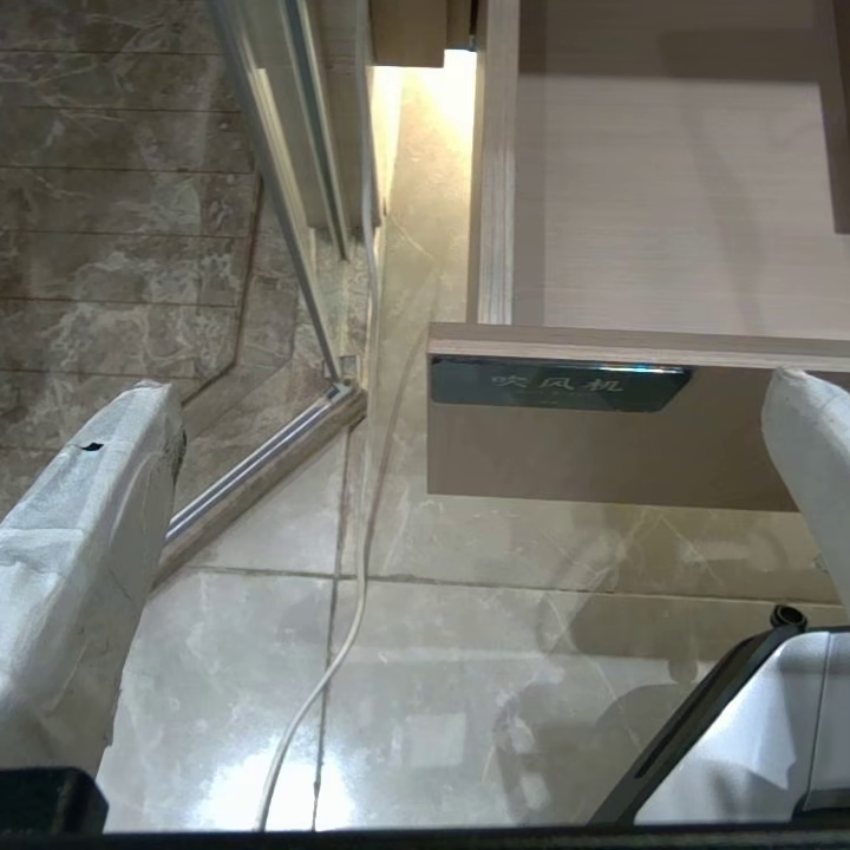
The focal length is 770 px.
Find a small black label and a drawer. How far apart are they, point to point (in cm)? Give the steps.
Small black label: pixel (503, 381), depth ≈ 27.9 cm
Drawer: pixel (686, 263), depth ≈ 46.4 cm
Difference across the image ≈ 15.9 cm
Depth difference = 46.4 - 27.9 = 18.5 cm
Total distance = √(difference across the image² + depth difference²) = √(15.9² + 18.5²) = 24.4 cm
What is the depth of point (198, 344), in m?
0.680
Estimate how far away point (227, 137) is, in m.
0.749
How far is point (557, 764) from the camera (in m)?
0.590
